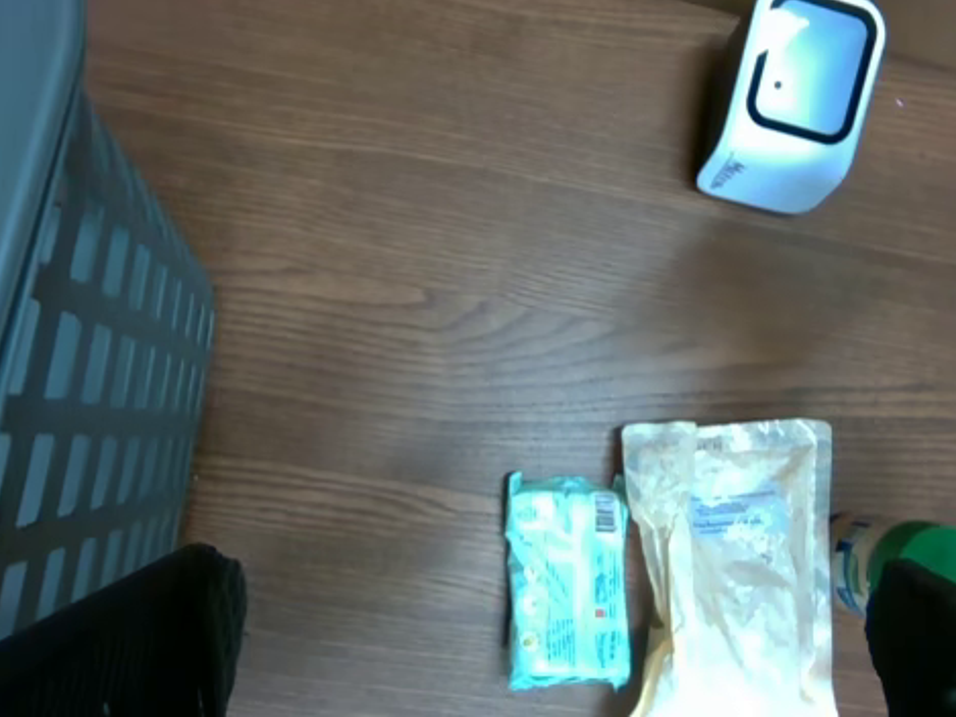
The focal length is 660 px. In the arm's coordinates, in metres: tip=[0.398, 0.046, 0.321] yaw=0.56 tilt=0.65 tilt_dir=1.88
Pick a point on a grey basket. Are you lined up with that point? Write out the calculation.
Grey basket: pixel (39, 371)
Going straight down, the gripper lands at: (450, 491)
Gap right in the picture ≈ -0.123 m
Gap up in the picture ≈ 0.042 m
Picture right, in the arm's axes = (cos(yaw), sin(yaw)) = (cos(0.56), sin(0.56)) = (0.847, 0.531)
Picture up, in the arm's axes = (-sin(yaw), cos(yaw)) = (-0.531, 0.847)
Move = gap right · picture right + gap up · picture up = -0.123 · (0.847, 0.531) + 0.042 · (-0.531, 0.847) = (-0.126, -0.030) m
New position = tip + move = (0.398, 0.046) + (-0.126, -0.030) = (0.272, 0.016) m
Length of the move = √((-0.126)² + (-0.030)²) = 0.130 m
Lined up (within 0.02 m)? 0.130 ≥ 0.02, so no
